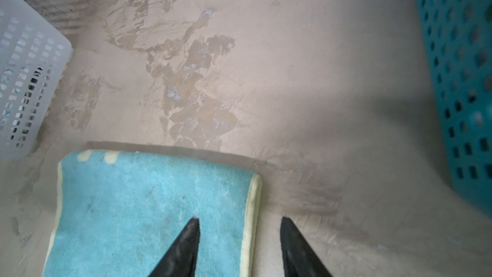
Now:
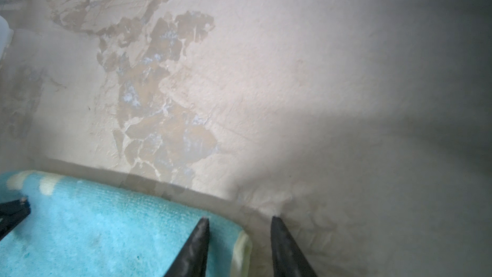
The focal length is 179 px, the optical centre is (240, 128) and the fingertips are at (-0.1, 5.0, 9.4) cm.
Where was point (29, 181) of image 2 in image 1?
[95, 154]
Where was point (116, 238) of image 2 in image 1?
[166, 188]
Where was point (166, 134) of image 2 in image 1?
[201, 117]
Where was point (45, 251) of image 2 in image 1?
[107, 206]
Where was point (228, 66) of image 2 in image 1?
[244, 70]
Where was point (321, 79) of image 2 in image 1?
[305, 76]
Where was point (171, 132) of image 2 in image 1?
[204, 115]
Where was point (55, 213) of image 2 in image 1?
[115, 177]
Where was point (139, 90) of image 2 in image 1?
[180, 89]
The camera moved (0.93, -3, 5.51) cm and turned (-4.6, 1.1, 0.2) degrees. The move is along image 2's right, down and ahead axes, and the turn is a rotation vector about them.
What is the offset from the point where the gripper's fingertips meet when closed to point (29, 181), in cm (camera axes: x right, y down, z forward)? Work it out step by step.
Same point in image 1: (95, 154)
Lens distortion: small
Without the rotation = (95, 154) rotated by (4.6, -1.1, -0.2) degrees = (91, 140)
Parallax in x = 91 − 29 = 62 px
Pixels from centre = 91 − 240 = -149 px
Depth = (focal length × move right − pixels from centre × move ahead) ÷ parallax = (179 × 0.93 − (-149) × 5.51) ÷ 62 = (166.47 − (-820.99)) ÷ 62 = 987.46 ÷ 62 = 15.9 cm
Right of the camera ≈ -18.8 cm
Down from the camera ≈ 4.4 cm
Offset = (right, down, depth) − fingertips = (-18.8, 4.4, 15.9) − (-0.1, 5.0, 9.4) = (-18.7, -0.6, 6.5) cm
Would the fingertips close on that exact spot? no
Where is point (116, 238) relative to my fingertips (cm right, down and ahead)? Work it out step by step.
Same point in image 1: (166, 188)
Lens distortion: small
Without the rotation = (166, 188) rotated by (4.6, -1.1, -0.2) degrees = (164, 173)
Parallax in y = 173 − 238 = -65 px
Pixels from centre = 173 − 128 = 45 px
Depth = (focal length × move down − pixels from centre × move ahead) ÷ parallax = (179 × (-3) − 45 × 5.51) ÷ (-65) = (-537 − 247.95) ÷ (-65) = -784.95 ÷ (-65) = 12.1 cm
Right of the camera ≈ -8.4 cm
Down from the camera ≈ 6.9 cm
Offset = (right, down, depth) − fingertips = (-8.4, 6.9, 12.1) − (-0.1, 5.0, 9.4) = (-8.3, 1.9, 2.7) cm
Would the fingertips close on that exact spot? no
